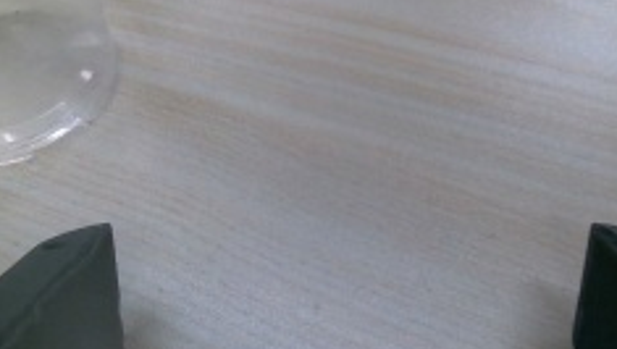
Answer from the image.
1. If you measured from the camera, how much farther would pixel <555, 226> be than pixel <592, 237>?
(A) 2 cm (B) 3 cm
B
2. If you measured from the camera, how much farther would pixel <610, 1> be than pixel <550, 310>?
(A) 8 cm (B) 3 cm (C) 5 cm (D) 13 cm
C
3. Work out how far pixel <492, 108> is from the camera's viewpoint.
(A) 6 cm (B) 13 cm
B
4. what is distance of pixel <129, 87> to the camera
(A) 13 cm (B) 6 cm (C) 60 cm (D) 28 cm
A
5. From the viewpoint of this shot, is pixel <353, 114> under 20 cm away?
(A) Yes (B) No
A
